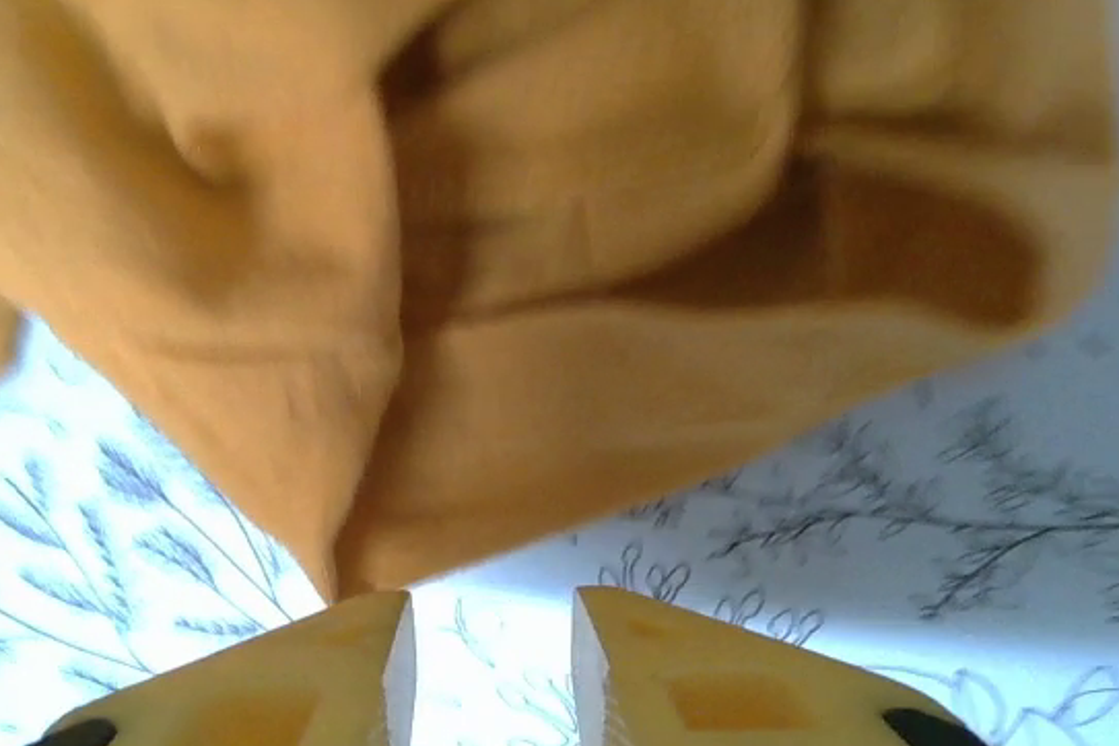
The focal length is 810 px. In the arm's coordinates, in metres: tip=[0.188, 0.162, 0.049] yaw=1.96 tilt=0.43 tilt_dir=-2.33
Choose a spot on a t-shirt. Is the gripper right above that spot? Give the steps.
T-shirt: at (437, 238)
Where the gripper would land: (526, 546)
Gap right in the image ~ -0.011 m
Gap up in the image ~ 0.047 m
Image right, in the arm's axes = (cos(yaw), sin(yaw)) = (cos(1.96), sin(1.96)) = (-0.379, 0.925)
Image up, in the arm's axes = (-sin(yaw), cos(yaw)) = (-0.925, -0.379)
Move = gap right * image right + gap up * image up = -0.011 * (-0.379, 0.925) + 0.047 * (-0.925, -0.379) = (-0.039, -0.028) m
Goal = tip + move = (0.188, 0.162) + (-0.039, -0.028) = (0.149, 0.134) m
Distance to move = sqrt((-0.039)**2 + (-0.028)**2) = 0.048 m
Lined up (within 0.02 m)? 0.048 >= 0.02, so no
